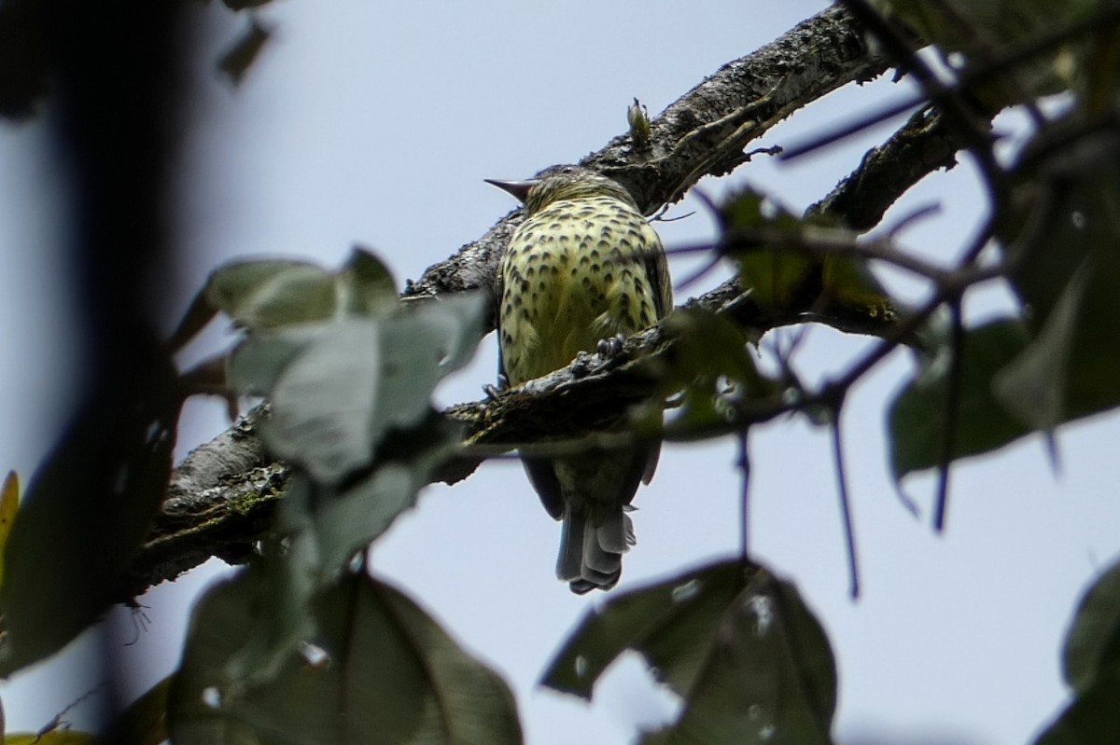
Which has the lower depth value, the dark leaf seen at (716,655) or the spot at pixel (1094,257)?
spot at pixel (1094,257)
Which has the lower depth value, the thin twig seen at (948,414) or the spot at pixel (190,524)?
thin twig seen at (948,414)
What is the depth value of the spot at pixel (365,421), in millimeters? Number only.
651
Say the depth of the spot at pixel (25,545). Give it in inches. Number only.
28.1
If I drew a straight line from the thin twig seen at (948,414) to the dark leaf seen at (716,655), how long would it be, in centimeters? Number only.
13.9
